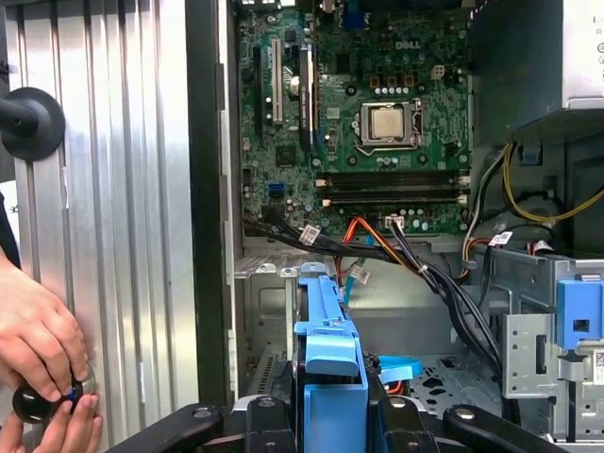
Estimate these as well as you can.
How far does the surface at [265, 226] lie from the point of view of this shot? Roughly is fine. Don't use digits. -> thirty-nine centimetres
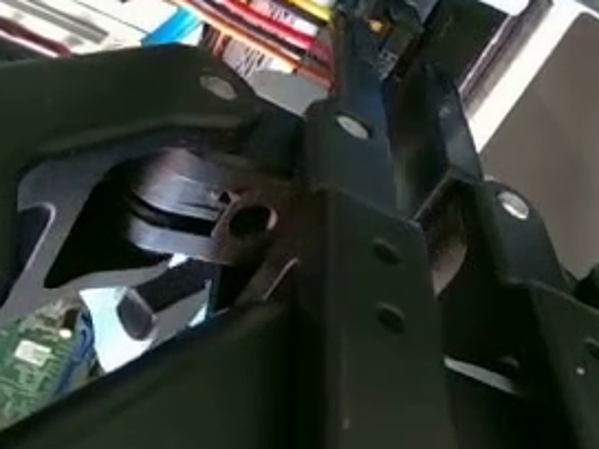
How far does the surface at [498, 163] lie from the point of view of this shot? Roughly is fine. Don't use digits. -> twenty-eight centimetres
